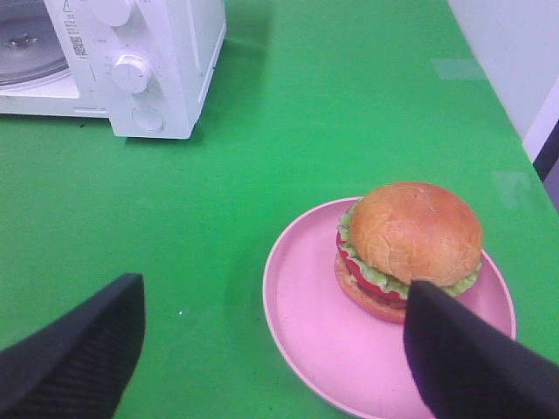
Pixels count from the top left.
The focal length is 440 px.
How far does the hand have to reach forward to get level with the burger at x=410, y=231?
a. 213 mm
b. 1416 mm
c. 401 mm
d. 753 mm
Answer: a
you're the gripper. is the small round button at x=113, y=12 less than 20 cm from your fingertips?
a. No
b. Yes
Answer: a
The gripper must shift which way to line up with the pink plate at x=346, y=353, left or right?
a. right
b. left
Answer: a
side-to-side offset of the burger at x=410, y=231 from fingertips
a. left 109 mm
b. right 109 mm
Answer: b
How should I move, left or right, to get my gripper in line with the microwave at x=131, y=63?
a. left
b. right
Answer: a
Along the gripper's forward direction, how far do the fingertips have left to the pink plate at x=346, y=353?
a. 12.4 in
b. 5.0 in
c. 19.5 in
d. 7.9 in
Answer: d
